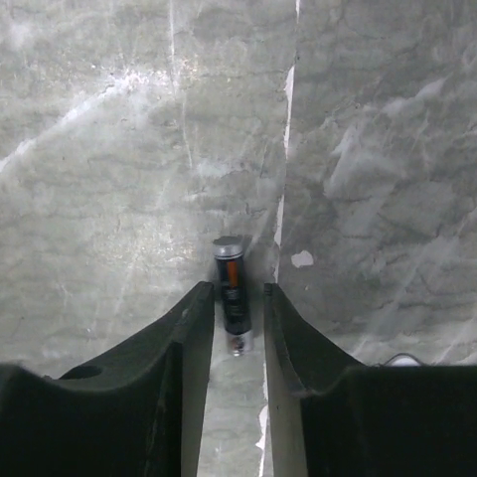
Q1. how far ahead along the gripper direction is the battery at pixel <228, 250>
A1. 0.7 centimetres

